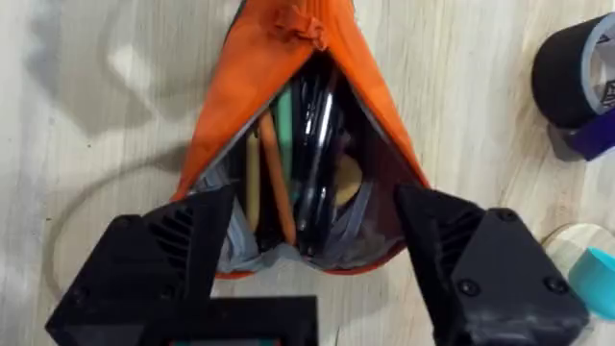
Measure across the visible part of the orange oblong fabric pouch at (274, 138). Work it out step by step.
Physical span ≈ 12.5 cm
Edges: (192, 138), (408, 138)
Span in the image = 408 - 192 = 216 px
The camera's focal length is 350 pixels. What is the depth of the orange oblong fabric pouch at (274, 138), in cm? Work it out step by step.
Depth = focal length · physical span / span in the image = 350 · 12.5 / 216 = 20.3 cm
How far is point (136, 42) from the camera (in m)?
0.25
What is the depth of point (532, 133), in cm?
32.4
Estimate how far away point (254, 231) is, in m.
0.25
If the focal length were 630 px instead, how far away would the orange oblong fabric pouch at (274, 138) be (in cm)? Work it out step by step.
Depth = focal length · physical span / span in the image = 630 · 12.5 / 216 = 36.5 cm
